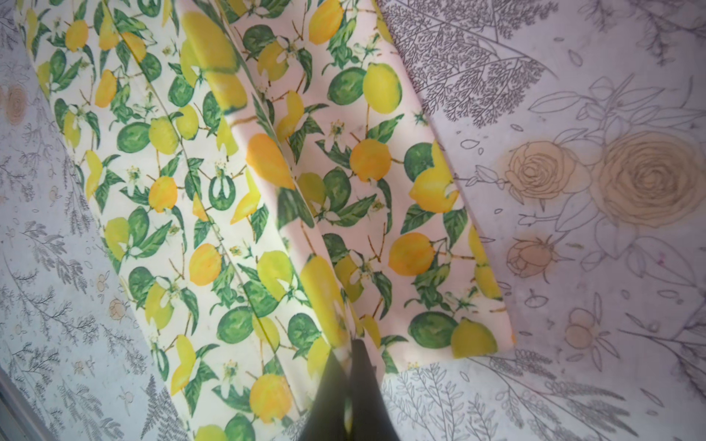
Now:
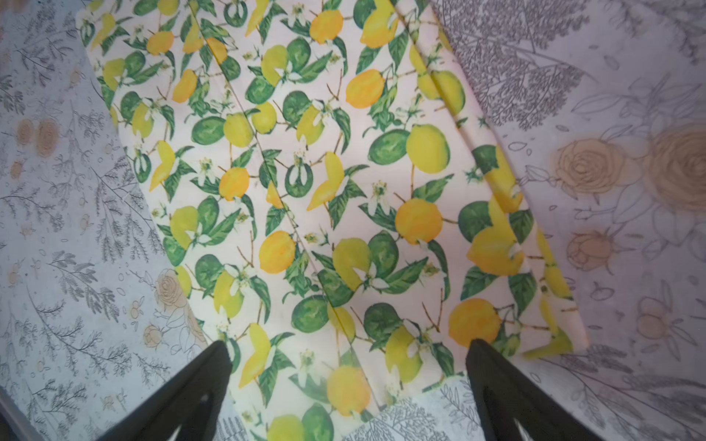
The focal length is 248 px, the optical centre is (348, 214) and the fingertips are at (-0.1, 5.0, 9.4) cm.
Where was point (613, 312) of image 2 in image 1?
[544, 320]
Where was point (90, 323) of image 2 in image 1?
[61, 293]
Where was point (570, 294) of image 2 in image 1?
[500, 295]
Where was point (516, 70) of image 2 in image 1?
[476, 61]
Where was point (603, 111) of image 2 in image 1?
[561, 111]
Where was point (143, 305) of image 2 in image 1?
[109, 280]
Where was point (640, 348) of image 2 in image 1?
[565, 356]
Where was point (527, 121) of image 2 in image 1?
[482, 117]
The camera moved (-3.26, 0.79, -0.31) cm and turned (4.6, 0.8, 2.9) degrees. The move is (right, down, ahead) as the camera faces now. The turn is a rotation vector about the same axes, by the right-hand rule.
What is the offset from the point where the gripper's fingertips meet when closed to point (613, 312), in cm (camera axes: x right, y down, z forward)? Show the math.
Same point in image 1: (544, 320)
Lens distortion: small
With the camera's turn undone = (544, 320) rotated by (-4.6, -0.8, -2.9) degrees = (551, 333)
Parallax in x = 551 - 613 = -62 px
Pixels from centre = 551 - 348 = 203 px
Depth = (focal length * move right - pixels from centre * move ahead) / parallax = (248 * (-3.26) - 203 * (-0.31)) / (-62) = (-808.48 - (-62.93)) / (-62) = -745.55 / (-62) = 12.0 cm
Right of the camera ≈ 12.8 cm
Down from the camera ≈ 4.5 cm
From the fingertips = (right, down, depth) - fingertips = (12.8, 4.5, 12.0) - (-0.1, 5.0, 9.4) = (12.9, -0.5, 2.6) cm
If I closed now, would that point be between the fingertips? no
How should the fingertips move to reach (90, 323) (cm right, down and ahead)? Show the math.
Same point in image 1: (61, 293)
Lens distortion: small
With the camera's turn undone = (61, 293) rotated by (-4.6, -0.8, -2.9) degrees = (48, 333)
Parallax in x = 48 - 90 = -42 px
Pixels from centre = 48 - 348 = -300 px
Depth = (focal length * move right - pixels from centre * move ahead) / parallax = (248 * (-3.26) - (-300) * (-0.31)) / (-42) = (-808.48 - 93) / (-42) = -901.48 / (-42) = 21.5 cm
Right of the camera ≈ -22.5 cm
Down from the camera ≈ 8.9 cm
From the fingertips = (right, down, depth) - fingertips = (-22.5, 8.9, 21.5) - (-0.1, 5.0, 9.4) = (-22.4, 3.9, 12.1) cm
If I closed now, would that point be between the fingertips? no
